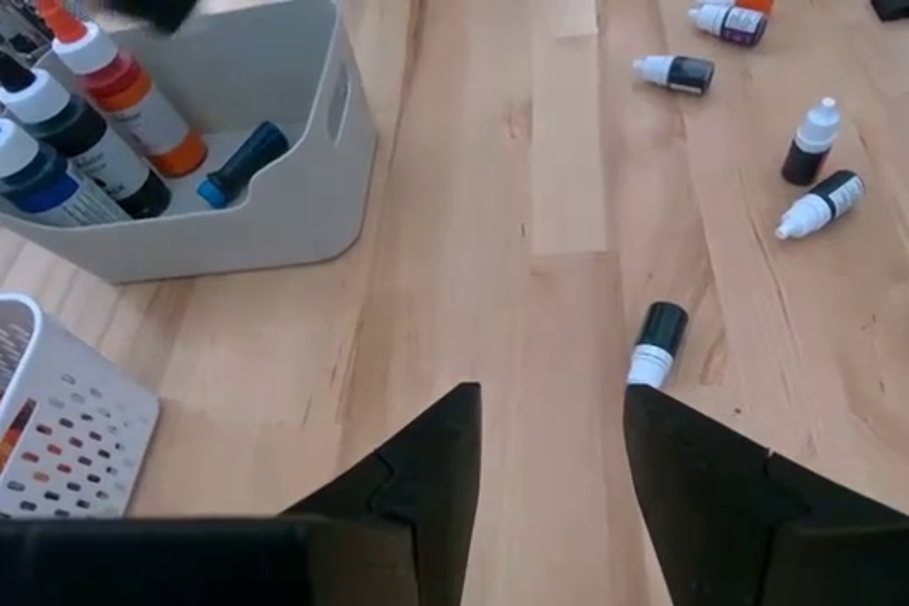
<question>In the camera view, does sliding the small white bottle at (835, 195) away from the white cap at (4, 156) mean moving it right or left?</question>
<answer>right</answer>
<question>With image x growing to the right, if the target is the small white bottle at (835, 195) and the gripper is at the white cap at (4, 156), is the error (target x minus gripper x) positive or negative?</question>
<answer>positive</answer>
